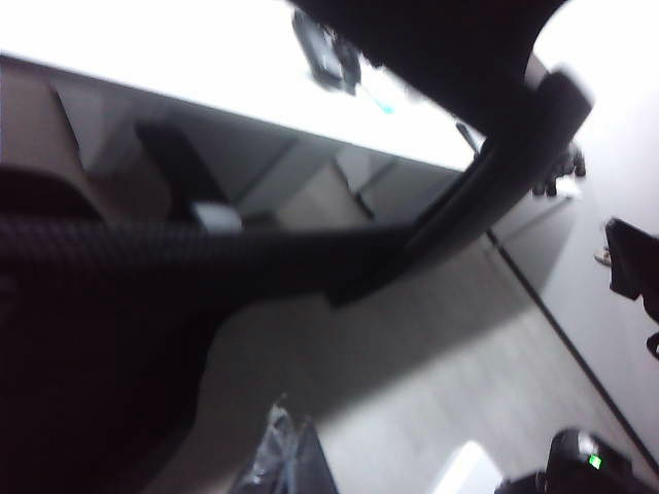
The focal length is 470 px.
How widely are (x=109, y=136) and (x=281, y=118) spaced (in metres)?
0.734

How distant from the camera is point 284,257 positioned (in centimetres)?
16.2

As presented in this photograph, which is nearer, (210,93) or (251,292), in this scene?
(251,292)

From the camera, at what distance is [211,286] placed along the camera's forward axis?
145mm

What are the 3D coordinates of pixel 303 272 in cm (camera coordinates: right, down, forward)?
(-1.3, 0.9, 17.4)

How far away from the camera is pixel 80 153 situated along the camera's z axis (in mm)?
1339

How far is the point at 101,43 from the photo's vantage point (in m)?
0.551

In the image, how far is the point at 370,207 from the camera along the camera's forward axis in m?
2.277

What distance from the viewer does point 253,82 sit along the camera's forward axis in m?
0.767

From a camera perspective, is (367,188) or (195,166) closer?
(195,166)

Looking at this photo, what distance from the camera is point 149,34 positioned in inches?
25.13

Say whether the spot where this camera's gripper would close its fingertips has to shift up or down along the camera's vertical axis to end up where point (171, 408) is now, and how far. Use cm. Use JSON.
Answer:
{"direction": "down", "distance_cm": 18.8}

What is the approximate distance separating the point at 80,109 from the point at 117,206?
0.914ft

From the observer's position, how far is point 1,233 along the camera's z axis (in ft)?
0.325

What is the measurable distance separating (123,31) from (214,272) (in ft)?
1.921

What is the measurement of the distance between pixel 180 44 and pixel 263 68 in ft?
0.587

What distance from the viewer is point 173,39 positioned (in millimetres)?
671

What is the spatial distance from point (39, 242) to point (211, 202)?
24.78 inches

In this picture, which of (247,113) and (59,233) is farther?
(247,113)

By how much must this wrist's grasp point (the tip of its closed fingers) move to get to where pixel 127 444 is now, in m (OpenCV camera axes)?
(-0.276, 0.227, 0.540)

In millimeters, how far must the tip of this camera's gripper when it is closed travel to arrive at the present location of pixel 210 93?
638

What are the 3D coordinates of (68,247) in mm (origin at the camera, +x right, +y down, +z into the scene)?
(-62, 0, 108)

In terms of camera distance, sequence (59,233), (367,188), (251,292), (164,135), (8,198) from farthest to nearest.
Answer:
(367,188) > (164,135) > (8,198) > (251,292) > (59,233)

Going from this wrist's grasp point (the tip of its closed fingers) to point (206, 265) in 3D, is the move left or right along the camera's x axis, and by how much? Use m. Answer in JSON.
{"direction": "left", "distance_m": 0.029}

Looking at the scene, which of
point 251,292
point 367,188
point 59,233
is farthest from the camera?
point 367,188

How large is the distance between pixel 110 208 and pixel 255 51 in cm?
74.2

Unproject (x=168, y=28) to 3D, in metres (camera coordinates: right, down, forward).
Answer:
(-0.246, -0.319, 0.682)
